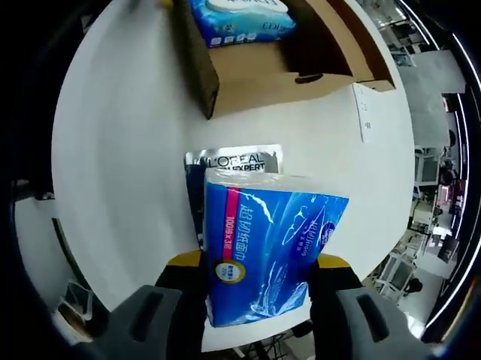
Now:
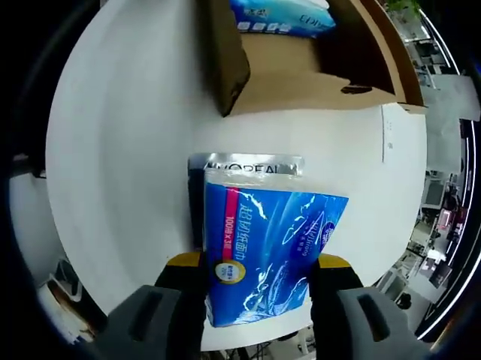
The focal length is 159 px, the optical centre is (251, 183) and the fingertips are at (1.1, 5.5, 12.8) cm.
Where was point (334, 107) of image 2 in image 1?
[303, 98]
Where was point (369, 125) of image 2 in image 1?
[343, 109]
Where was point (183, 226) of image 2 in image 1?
[182, 225]
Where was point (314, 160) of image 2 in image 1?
[293, 147]
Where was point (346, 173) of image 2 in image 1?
[326, 156]
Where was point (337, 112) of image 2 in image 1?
[307, 102]
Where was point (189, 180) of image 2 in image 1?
[186, 178]
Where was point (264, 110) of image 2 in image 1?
[242, 109]
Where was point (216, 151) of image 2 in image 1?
[206, 148]
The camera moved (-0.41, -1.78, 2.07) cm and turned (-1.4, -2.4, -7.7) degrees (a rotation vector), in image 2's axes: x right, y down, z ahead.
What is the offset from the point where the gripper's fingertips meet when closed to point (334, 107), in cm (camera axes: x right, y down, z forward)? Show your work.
Same point in image 1: (303, 98)
Lens distortion: too large to triangulate
Depth: about 15.0 cm
Right of the camera: about 9.5 cm
Down from the camera: about -8.7 cm
From the fingertips = (right, down, depth) - fingertips = (9.5, -8.7, 15.0) - (1.1, 5.5, 12.8) = (8.4, -14.2, 2.2) cm
Between the fingers? no
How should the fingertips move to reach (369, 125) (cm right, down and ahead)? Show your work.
Same point in image 1: (343, 109)
Lens distortion: too large to triangulate
Depth: about 19.8 cm
Right of the camera: about 19.7 cm
Down from the camera: about -9.6 cm
From the fingertips = (right, down, depth) - fingertips = (19.7, -9.6, 19.8) - (1.1, 5.5, 12.8) = (18.6, -15.1, 7.0) cm
Between the fingers? no
